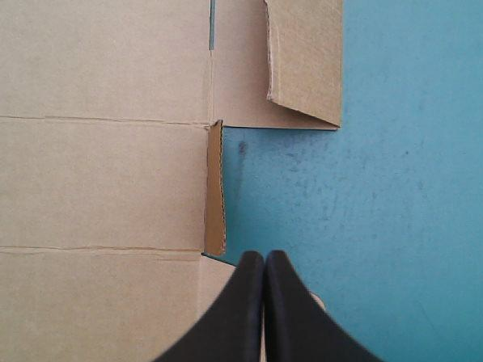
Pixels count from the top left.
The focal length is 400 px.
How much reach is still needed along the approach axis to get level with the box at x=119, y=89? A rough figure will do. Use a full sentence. Moving straight along its axis, the tool tip reaches the level of the box at x=119, y=89 after 0.22m.
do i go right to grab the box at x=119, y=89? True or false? False
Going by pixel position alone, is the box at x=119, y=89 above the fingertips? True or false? True.
